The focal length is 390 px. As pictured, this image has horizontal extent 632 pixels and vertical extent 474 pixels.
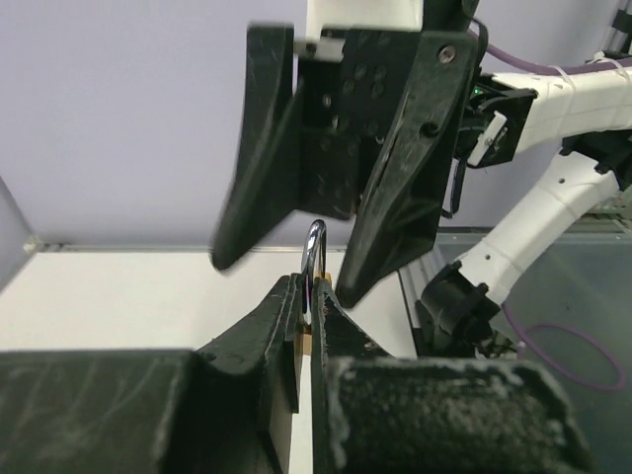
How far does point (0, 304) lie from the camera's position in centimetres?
64.7

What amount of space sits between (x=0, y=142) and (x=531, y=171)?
3.176ft

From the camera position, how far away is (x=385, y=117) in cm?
18.8

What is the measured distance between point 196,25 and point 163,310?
0.45 m

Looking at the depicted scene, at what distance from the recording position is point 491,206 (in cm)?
77.5

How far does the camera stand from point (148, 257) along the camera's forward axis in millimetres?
746

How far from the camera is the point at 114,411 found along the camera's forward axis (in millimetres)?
31

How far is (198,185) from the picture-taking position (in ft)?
2.40

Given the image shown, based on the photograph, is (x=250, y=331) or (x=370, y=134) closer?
(x=250, y=331)

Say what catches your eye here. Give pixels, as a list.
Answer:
- steel shackle (314,252)

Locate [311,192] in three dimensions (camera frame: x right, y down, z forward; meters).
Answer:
(-0.005, -0.028, 0.221)

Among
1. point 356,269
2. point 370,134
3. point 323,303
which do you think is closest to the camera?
point 323,303

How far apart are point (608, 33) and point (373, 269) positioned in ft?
2.13

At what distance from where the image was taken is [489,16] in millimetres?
555

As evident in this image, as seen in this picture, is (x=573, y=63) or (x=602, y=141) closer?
(x=602, y=141)

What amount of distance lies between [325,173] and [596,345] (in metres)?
0.60

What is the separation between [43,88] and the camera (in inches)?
24.31

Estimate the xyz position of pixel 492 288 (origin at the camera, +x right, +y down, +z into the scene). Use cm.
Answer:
(20.6, 5.8, 46.2)
